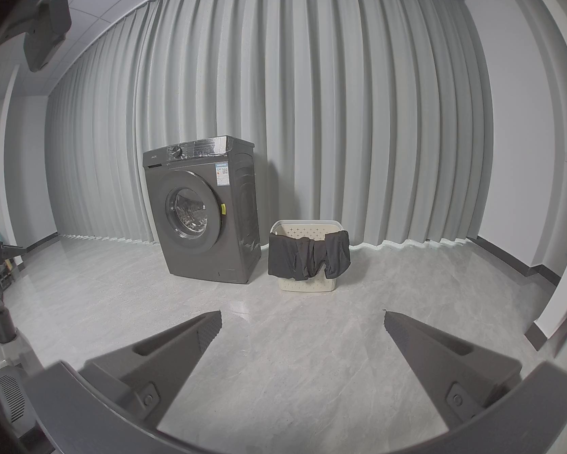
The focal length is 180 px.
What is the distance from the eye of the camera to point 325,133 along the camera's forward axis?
1199 millimetres

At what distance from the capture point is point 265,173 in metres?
1.373

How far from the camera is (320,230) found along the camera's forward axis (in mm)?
1071

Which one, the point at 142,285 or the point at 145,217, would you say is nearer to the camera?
the point at 142,285

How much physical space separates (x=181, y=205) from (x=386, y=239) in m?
1.641

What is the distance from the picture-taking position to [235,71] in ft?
3.557

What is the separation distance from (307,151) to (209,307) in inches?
47.38

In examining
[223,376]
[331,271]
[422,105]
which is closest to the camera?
[223,376]

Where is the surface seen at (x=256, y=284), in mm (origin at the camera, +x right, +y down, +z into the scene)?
(-166, 355, 1059)

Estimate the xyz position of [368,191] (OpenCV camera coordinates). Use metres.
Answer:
(0.683, -0.291, 1.313)

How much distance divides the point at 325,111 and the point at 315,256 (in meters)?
1.062

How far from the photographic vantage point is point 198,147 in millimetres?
795

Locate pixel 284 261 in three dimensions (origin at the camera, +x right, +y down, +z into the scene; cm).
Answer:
(0.2, 17.0, 86.8)

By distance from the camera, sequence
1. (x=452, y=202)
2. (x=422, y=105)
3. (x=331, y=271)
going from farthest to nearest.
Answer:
1. (x=452, y=202)
2. (x=422, y=105)
3. (x=331, y=271)

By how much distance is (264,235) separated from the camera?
4.920 ft

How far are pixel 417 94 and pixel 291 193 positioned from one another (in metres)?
1.316

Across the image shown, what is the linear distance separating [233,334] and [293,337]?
27.3 centimetres

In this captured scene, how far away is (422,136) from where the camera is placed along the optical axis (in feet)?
3.560

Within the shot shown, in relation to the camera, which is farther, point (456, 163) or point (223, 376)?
point (456, 163)

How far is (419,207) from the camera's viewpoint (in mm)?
1276

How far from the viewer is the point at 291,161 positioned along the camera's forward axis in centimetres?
131.7

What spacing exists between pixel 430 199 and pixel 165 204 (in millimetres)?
1964

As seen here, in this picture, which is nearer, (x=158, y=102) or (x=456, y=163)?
(x=456, y=163)
